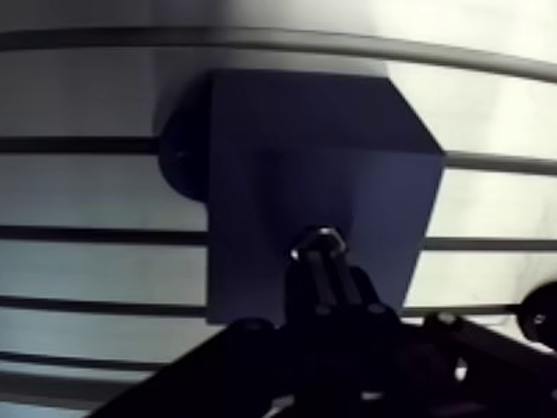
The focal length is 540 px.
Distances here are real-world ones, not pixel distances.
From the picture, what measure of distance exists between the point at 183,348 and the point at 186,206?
101mm

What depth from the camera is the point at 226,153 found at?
15.6 cm

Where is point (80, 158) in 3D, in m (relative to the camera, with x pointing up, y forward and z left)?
(0.023, 0.229, 0.089)

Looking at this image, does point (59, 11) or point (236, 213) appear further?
point (59, 11)

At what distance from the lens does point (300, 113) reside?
0.587ft

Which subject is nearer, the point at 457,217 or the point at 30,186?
the point at 30,186

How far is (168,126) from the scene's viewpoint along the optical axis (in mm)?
220

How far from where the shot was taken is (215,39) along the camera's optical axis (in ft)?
0.69

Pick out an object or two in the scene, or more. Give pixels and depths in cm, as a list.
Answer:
- blue block (268, 162): 15.9 cm

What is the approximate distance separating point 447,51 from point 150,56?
4.99 inches

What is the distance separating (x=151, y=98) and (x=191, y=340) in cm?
14.8

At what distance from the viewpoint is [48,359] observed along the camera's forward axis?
0.31 metres

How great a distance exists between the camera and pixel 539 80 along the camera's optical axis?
22.7cm

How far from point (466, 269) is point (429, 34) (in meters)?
0.14

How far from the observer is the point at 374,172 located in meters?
0.17

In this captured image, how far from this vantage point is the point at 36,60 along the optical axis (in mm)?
201

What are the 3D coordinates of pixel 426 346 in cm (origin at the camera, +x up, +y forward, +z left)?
(-3.0, 11.5, -3.4)

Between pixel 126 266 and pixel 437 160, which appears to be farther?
pixel 126 266
